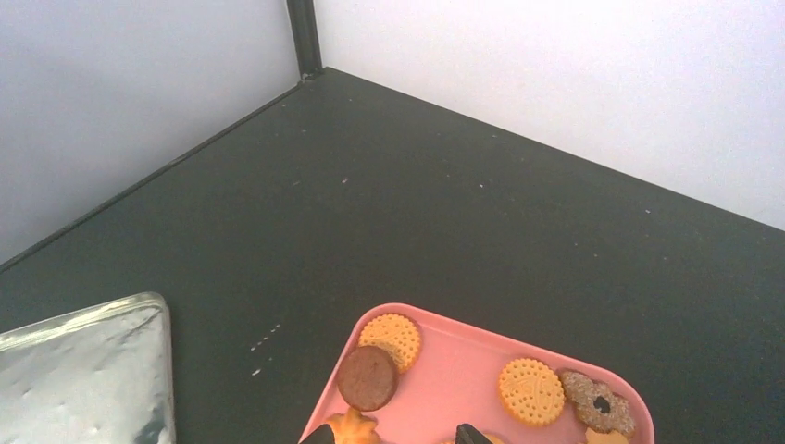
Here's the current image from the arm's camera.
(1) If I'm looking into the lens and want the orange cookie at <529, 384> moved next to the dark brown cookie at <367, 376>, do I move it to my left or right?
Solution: right
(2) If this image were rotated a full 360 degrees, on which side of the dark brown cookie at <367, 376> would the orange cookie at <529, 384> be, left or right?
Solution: right
